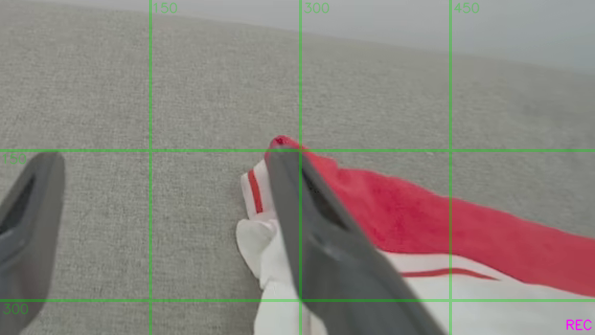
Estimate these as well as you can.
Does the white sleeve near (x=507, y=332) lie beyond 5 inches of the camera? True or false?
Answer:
true
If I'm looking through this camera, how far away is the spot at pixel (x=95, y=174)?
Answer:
10.5 inches
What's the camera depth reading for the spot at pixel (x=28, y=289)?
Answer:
3.0 inches
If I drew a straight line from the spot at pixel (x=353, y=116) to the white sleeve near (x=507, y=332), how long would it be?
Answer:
6.9 inches
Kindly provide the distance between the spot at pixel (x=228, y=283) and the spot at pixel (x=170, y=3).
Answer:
17.0 inches
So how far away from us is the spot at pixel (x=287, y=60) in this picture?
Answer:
15.9 inches
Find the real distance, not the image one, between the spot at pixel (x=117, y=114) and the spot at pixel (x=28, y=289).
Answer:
9.6 inches
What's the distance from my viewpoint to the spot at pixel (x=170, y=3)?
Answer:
22.8 inches
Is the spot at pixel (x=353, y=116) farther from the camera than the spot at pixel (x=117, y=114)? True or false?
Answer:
true
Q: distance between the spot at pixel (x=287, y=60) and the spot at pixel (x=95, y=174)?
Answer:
7.5 inches
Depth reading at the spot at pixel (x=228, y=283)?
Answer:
9.5 inches
